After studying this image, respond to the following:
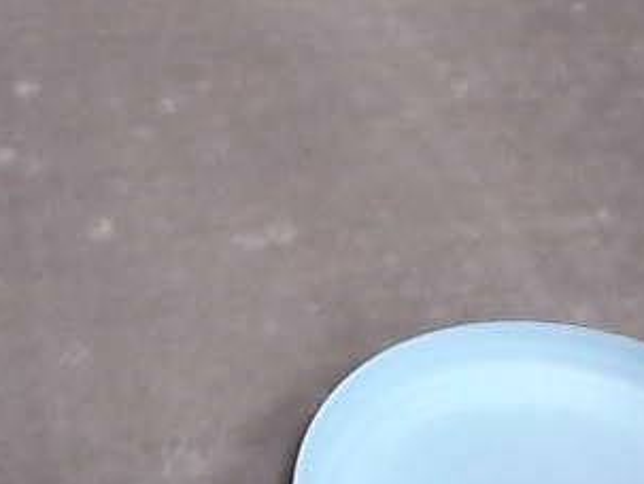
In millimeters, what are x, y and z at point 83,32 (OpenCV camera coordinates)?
(-150, -132, 615)

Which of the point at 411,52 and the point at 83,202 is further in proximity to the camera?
the point at 411,52

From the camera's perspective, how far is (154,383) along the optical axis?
37.4 centimetres

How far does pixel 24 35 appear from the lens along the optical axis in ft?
1.981

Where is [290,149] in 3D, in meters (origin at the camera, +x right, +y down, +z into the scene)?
(-0.018, -0.050, 0.531)

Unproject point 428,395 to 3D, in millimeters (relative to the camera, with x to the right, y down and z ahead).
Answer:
(40, 59, 367)

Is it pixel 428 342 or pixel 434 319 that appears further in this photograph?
pixel 434 319

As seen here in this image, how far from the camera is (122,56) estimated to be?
59.4 centimetres

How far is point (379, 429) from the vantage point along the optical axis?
35.0 cm

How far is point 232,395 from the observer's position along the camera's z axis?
1.228 ft

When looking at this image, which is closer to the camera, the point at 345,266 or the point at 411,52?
the point at 345,266

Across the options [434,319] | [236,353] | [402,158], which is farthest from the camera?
[402,158]

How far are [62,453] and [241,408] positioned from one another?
0.071m

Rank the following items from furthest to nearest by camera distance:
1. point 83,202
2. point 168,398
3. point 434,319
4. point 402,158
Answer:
point 402,158
point 83,202
point 434,319
point 168,398

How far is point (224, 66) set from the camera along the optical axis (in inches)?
23.56

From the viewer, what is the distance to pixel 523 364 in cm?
38.4

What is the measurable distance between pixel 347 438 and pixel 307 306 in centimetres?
9.6

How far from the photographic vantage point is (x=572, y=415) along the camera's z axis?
37.6cm

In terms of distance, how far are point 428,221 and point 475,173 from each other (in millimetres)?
58

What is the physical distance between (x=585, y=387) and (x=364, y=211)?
0.503ft

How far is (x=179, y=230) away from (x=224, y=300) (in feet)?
0.180

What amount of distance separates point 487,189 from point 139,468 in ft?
0.853

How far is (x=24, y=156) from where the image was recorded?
494mm
